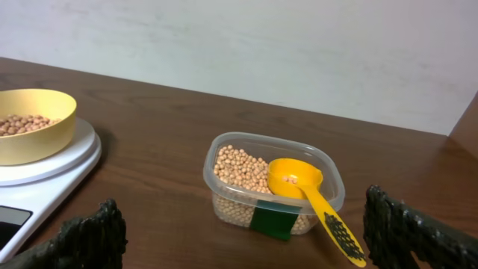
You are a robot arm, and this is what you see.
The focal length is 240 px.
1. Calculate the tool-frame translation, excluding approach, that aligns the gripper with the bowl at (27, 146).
Left: 0.219 m, down: 0.046 m
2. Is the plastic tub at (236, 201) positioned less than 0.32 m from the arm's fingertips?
Yes
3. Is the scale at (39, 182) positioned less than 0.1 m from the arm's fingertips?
No
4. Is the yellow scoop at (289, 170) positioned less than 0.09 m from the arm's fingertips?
No
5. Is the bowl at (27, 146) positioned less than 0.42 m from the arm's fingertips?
Yes
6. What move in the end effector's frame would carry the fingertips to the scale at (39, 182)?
Left: 0.221 m, down: 0.090 m, forward: 0.147 m
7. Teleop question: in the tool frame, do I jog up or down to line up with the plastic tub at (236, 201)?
Down
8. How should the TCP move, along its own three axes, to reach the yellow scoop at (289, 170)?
Right: 0.066 m, down: 0.102 m, forward: 0.193 m
